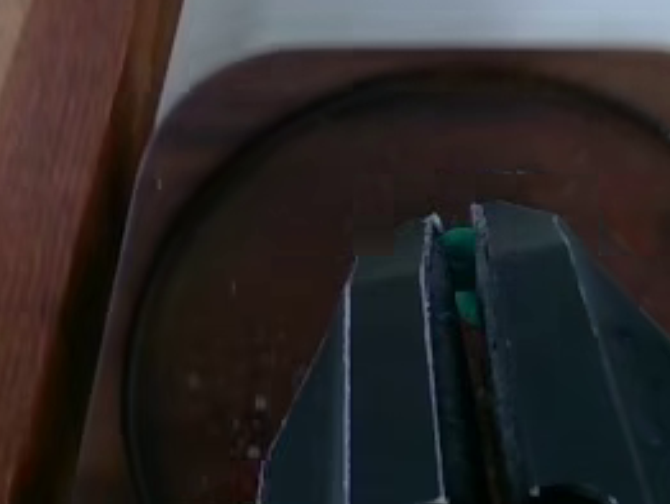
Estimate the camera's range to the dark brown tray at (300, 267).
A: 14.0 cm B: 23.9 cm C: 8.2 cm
A
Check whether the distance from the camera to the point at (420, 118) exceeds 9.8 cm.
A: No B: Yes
B
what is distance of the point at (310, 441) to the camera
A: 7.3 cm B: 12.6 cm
A
